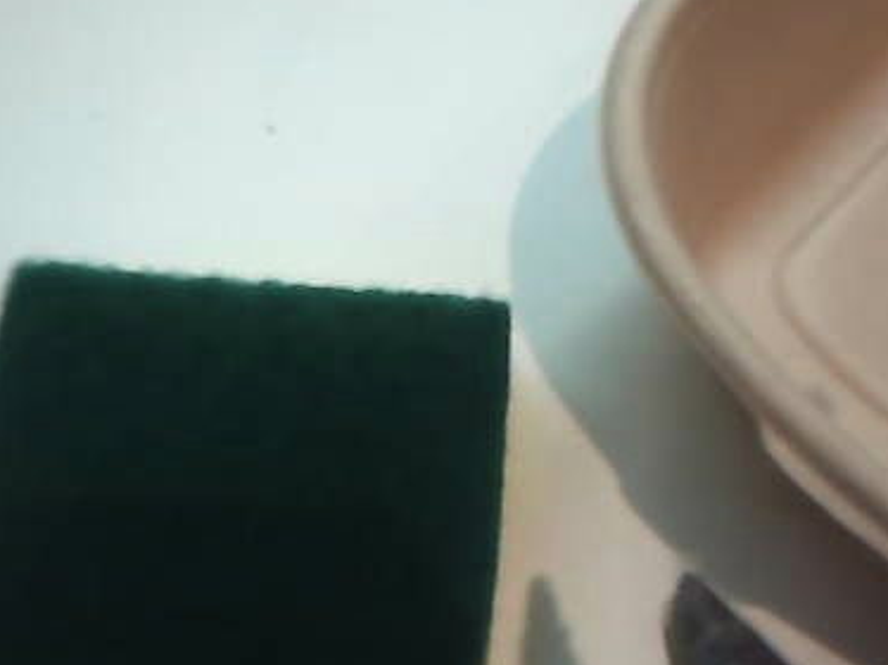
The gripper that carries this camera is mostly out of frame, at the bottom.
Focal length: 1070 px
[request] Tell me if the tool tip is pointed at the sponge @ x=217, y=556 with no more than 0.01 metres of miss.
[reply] No.
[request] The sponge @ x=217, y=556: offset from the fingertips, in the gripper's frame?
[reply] Left: 0.008 metres, then down: 0.023 metres, then forward: 0.030 metres.
